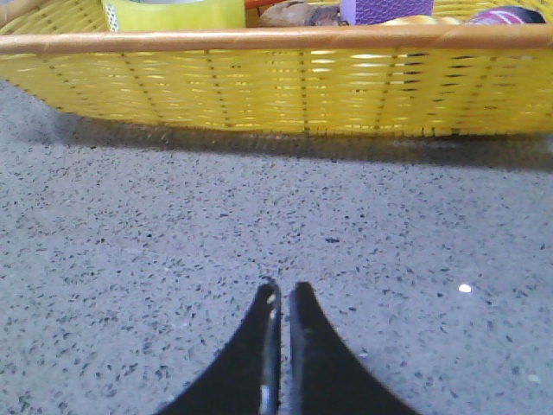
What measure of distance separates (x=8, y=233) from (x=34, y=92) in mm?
97

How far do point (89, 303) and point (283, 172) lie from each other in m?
0.117

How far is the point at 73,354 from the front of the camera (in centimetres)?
15.5

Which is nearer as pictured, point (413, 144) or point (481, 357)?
point (481, 357)

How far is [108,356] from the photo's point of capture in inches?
6.05

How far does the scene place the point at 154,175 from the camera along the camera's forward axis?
0.784 feet

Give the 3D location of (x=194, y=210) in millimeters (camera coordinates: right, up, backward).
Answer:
(-43, -6, -215)

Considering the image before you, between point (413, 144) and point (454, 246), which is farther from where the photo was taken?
point (413, 144)

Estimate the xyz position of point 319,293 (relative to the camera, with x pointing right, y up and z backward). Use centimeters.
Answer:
(1.6, -3.8, -17.1)

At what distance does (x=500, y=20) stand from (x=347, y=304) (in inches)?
7.54

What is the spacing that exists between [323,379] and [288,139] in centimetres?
20.4

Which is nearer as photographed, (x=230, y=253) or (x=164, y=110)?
(x=230, y=253)

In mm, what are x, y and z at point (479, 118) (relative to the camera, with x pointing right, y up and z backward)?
(104, 42, -221)

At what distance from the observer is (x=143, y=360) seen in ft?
0.498

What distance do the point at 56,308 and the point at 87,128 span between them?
0.150 m

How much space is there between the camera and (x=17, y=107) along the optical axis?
31.1cm

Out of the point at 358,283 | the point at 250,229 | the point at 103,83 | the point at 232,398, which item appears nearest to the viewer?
the point at 232,398

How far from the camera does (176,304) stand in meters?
0.170

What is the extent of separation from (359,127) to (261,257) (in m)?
0.100

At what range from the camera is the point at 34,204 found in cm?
22.1

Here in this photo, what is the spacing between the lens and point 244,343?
8.3 cm

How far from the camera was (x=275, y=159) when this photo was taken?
0.811ft

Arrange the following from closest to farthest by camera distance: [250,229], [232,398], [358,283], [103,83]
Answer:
[232,398]
[358,283]
[250,229]
[103,83]
